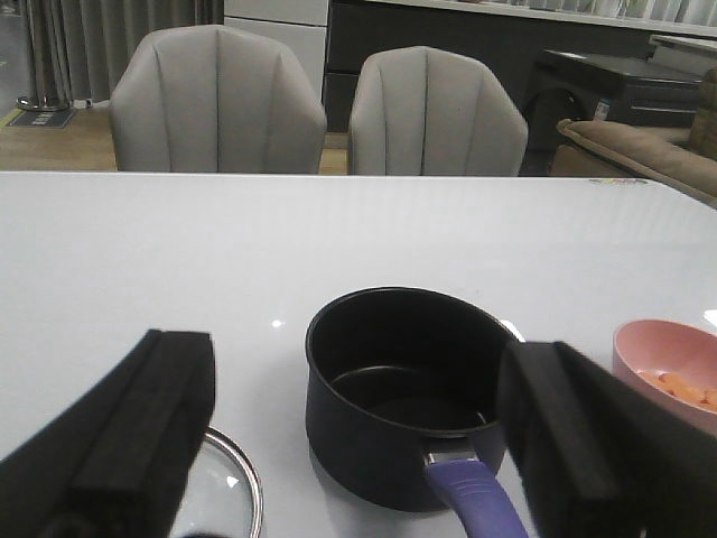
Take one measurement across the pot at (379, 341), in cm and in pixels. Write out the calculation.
Real span ≈ 17.0 cm
Opposite edges: (407, 289), (417, 510)
Span in pixels = √((417 - 407)² + (510 - 289)²) = 221 px
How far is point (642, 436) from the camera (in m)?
0.076
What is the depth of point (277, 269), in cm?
65.6
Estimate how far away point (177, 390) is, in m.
0.089
